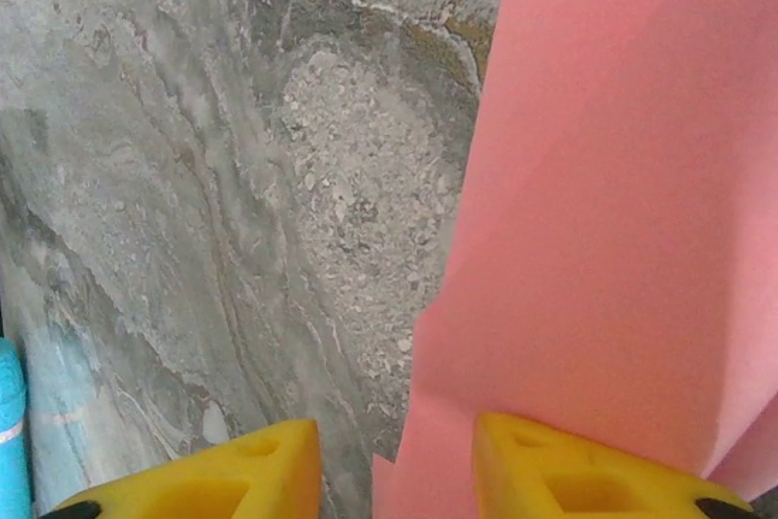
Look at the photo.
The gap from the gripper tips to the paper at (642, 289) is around 4.7 centimeters.
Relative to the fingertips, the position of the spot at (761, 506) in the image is lower.
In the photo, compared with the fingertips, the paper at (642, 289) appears higher.
